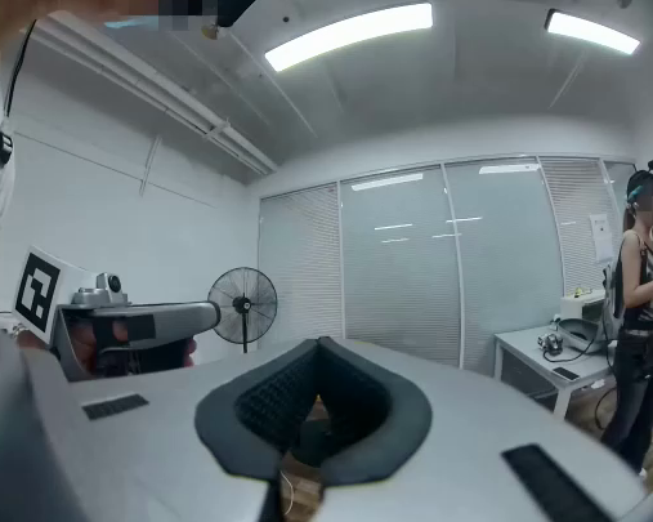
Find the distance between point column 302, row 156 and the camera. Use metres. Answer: 2.165
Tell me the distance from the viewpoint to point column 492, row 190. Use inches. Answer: 56.8
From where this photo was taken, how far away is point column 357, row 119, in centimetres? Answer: 195.4
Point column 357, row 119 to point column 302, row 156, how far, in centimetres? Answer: 80.9
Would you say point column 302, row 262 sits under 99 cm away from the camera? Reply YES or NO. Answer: NO.
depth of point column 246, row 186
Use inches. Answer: 94.3
